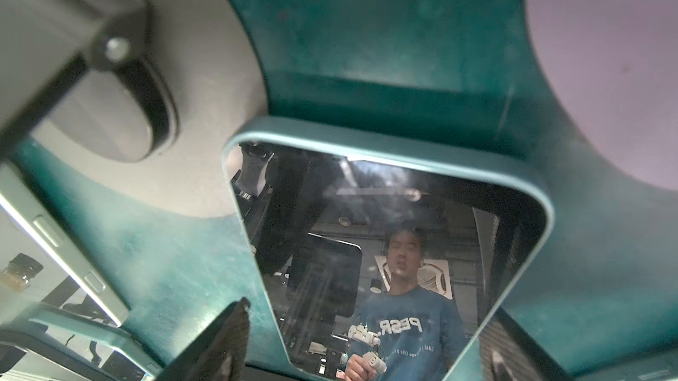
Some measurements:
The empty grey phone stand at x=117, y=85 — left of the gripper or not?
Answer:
yes
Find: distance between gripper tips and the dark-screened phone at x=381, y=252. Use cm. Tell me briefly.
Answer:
Straight-line range from the fingertips to the dark-screened phone at x=381, y=252: 3.3 cm.
